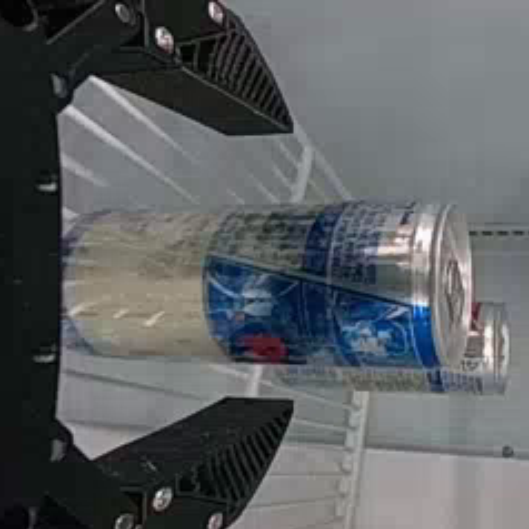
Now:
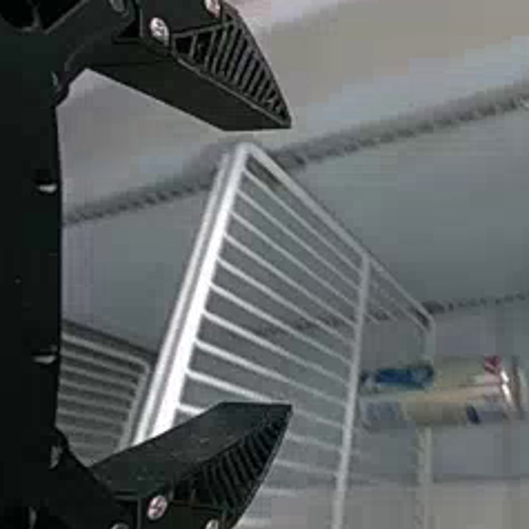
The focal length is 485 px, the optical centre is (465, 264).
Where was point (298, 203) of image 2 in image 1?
hidden
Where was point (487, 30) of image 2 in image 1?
out of view
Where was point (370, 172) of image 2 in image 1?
[325, 0]
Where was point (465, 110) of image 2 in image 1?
out of view
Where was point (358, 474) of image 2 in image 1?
hidden
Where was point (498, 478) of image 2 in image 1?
[446, 450]
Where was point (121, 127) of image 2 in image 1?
out of view
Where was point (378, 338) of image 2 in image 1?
hidden
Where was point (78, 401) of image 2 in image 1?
out of view
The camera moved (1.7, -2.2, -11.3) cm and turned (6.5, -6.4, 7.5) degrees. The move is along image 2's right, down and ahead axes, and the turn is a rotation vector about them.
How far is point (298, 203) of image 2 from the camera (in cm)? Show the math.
Same point in image 1: hidden, so can't triangulate
Depth by eye: about 37.5 cm
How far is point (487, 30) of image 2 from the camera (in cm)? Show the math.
Same point in image 1: out of view, so can't triangulate
Depth by eye: about 25.9 cm
